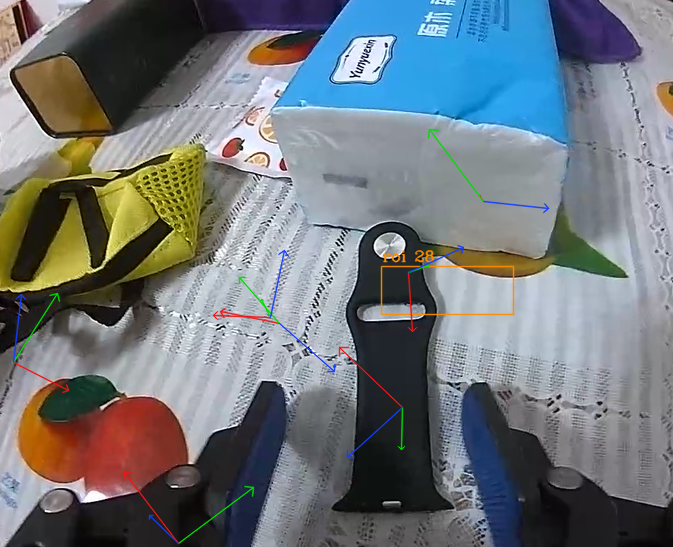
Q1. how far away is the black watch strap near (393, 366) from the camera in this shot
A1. 5.1 inches

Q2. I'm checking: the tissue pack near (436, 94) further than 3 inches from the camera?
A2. Yes

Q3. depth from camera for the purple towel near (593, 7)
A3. 7.6 inches

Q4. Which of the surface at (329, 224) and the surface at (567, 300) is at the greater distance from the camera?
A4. The surface at (329, 224)

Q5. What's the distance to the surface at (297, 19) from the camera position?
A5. 10.0 inches

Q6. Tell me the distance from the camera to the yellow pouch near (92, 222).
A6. 6.1 inches

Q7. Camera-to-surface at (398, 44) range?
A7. 5.0 inches

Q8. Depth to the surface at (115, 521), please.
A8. 2.5 inches

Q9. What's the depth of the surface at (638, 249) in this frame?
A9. 5.4 inches

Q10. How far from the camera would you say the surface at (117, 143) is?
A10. 8.9 inches

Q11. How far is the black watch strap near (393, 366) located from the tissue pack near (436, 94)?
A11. 3.1 inches

